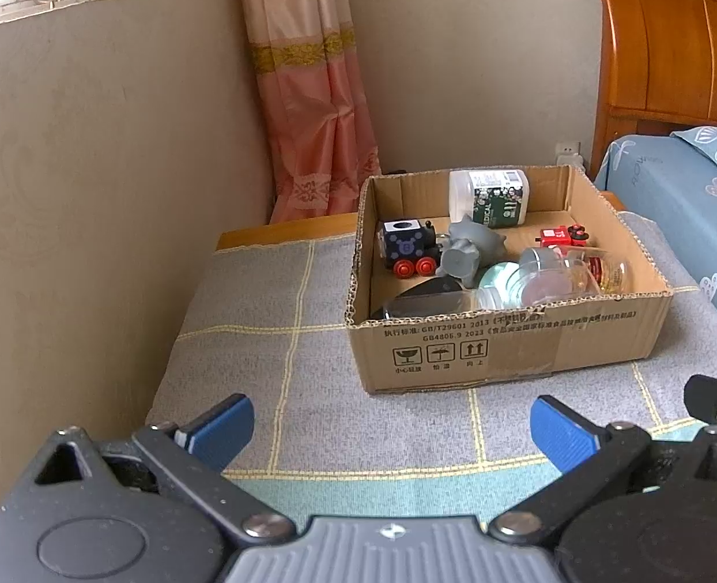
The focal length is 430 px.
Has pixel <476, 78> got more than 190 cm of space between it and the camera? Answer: Nope
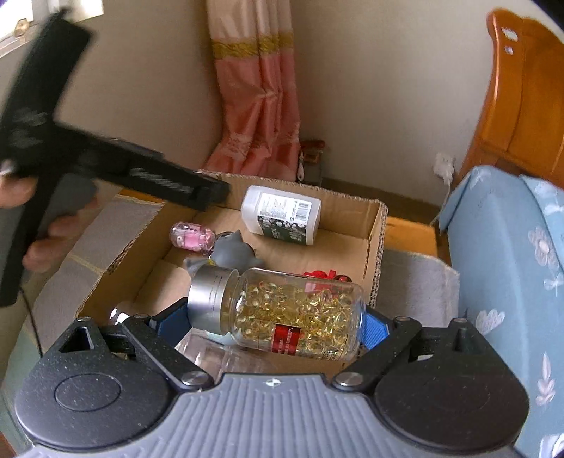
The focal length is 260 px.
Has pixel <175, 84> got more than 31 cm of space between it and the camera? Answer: Yep
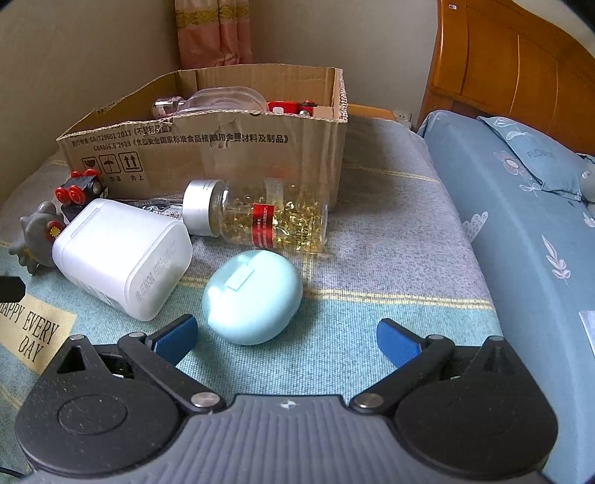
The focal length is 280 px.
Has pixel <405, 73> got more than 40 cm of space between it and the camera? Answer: Yep
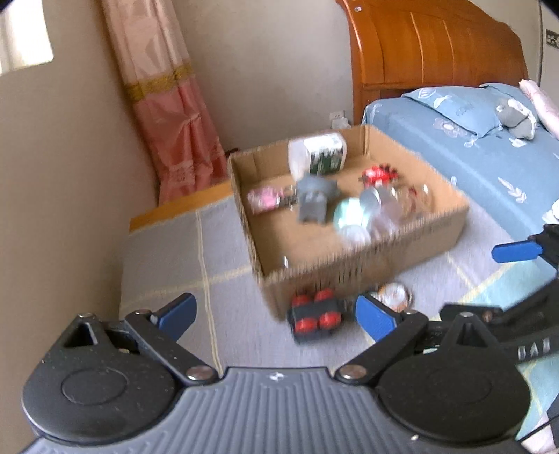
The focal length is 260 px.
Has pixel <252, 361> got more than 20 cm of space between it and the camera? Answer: Yep
